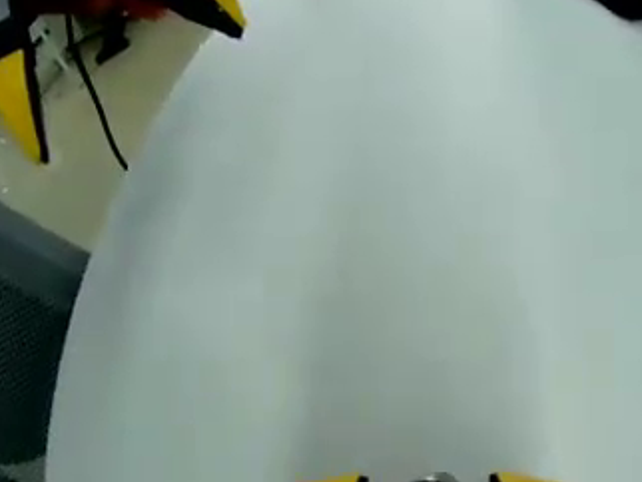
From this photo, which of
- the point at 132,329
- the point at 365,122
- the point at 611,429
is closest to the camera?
the point at 611,429

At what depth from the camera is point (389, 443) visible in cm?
14.3

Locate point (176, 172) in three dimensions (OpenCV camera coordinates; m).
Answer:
(-0.095, -0.045, 0.260)

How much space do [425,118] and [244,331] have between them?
147 millimetres

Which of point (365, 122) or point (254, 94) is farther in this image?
point (254, 94)

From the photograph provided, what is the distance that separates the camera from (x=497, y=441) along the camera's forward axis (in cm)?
13.0

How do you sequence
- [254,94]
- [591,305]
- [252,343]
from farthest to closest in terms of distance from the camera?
1. [254,94]
2. [252,343]
3. [591,305]

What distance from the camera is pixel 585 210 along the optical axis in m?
0.17

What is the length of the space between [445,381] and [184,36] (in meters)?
2.59

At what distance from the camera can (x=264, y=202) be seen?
8.74 inches

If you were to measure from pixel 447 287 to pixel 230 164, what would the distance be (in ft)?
0.49

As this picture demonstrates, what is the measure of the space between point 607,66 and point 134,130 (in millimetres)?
1941

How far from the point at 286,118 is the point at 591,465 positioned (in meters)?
0.24

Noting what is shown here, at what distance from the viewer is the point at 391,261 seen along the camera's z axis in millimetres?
182

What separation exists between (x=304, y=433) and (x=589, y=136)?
20.5 cm

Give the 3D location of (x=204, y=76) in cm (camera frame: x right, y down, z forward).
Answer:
(-10.1, -13.3, 31.7)

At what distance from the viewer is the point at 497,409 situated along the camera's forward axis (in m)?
0.14

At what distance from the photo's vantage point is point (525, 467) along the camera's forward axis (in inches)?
4.82

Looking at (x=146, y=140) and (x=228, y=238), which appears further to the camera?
(x=146, y=140)

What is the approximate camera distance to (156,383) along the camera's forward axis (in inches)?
7.32

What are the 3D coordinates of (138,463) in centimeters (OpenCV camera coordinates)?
(-9.4, 10.0, 16.8)

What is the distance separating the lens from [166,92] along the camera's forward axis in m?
1.87
